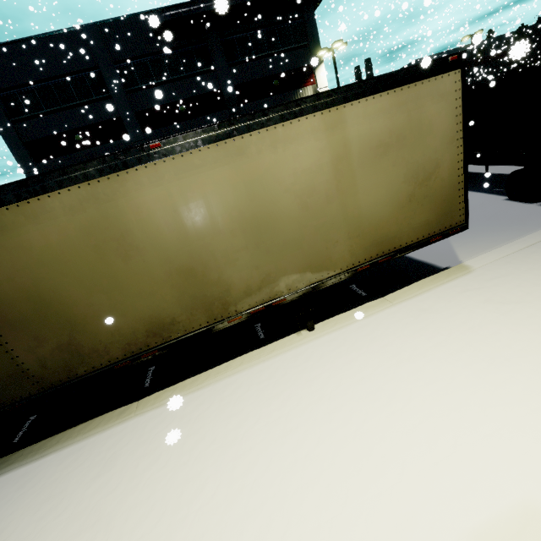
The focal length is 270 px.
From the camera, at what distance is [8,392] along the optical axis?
3877 millimetres

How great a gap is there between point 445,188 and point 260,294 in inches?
146

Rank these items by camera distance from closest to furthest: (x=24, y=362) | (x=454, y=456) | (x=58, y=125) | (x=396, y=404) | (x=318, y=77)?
(x=454, y=456)
(x=396, y=404)
(x=24, y=362)
(x=58, y=125)
(x=318, y=77)

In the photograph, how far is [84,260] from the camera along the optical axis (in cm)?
363

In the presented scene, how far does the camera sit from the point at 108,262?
12.2 ft

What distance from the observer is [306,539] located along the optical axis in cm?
243

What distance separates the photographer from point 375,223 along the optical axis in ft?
15.0

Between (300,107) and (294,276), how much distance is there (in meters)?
2.47

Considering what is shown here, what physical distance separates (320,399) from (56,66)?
26853 mm

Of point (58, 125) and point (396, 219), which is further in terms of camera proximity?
point (58, 125)

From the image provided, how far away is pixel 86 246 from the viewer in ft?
11.8

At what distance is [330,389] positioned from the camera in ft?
12.6

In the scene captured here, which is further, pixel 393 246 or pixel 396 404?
pixel 393 246

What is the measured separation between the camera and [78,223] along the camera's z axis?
11.4ft

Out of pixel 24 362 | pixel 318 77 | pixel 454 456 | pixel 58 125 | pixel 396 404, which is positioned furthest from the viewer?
pixel 318 77

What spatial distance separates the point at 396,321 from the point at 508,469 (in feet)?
7.97

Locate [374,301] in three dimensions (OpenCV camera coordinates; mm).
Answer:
(2079, 619, 5430)

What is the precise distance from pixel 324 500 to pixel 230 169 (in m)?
3.97

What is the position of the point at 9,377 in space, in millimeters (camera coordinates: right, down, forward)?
(-3685, 1511, 3822)

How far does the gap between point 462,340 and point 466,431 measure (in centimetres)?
149

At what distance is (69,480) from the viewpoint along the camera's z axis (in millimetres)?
3717

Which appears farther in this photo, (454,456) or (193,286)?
(193,286)

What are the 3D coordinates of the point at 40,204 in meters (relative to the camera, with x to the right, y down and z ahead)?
(-2.82, -0.81, 3.32)
